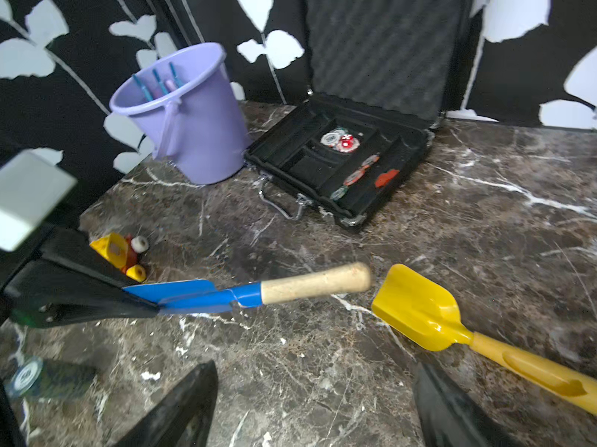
The spot at pixel (150, 197) further away than the spot at pixel (178, 414)? Yes.
The spot at pixel (585, 344) further away than the spot at pixel (561, 215)? No.
The spot at pixel (511, 399) further away than the spot at pixel (424, 426)? Yes.
The spot at pixel (435, 358): less than 4.3 inches from camera? No.
what's the real distance the spot at pixel (511, 399) to the spot at pixel (561, 215)
[inches] Roughly is fine. About 9 inches.
Give the 3D distance separating the spot at pixel (150, 197) and the spot at pixel (178, 414). [inches] Roughly is fine. About 24 inches.
